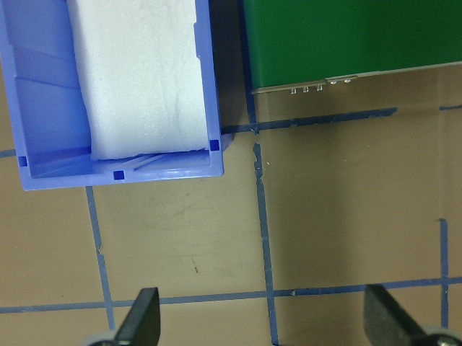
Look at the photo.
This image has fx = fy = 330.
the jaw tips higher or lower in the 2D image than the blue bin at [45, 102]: lower
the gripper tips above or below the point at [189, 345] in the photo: above
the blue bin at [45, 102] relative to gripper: 8.4 inches left, 4.4 inches up, 8.3 inches forward
